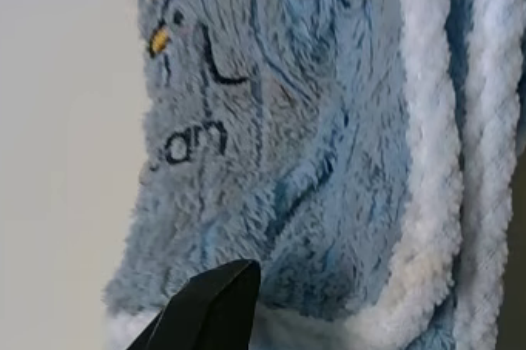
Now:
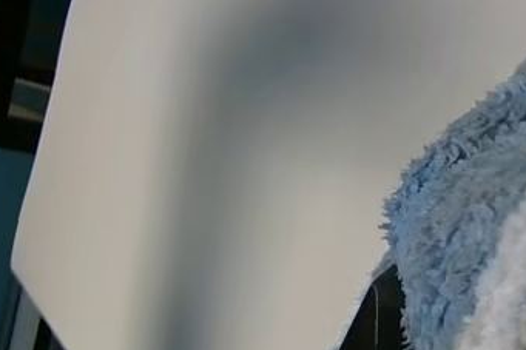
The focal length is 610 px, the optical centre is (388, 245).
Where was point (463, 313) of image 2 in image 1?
moved
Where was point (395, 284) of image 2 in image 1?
on the gripper
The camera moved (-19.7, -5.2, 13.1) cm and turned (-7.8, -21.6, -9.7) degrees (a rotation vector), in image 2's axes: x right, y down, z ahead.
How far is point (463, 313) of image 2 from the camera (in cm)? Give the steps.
In image 1: it moved, so can't triangulate
Depth ≈ 8.1 cm
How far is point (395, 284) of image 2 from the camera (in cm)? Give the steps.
In image 1: it moves with the camera, so can't triangulate
Depth ≈ 10.3 cm
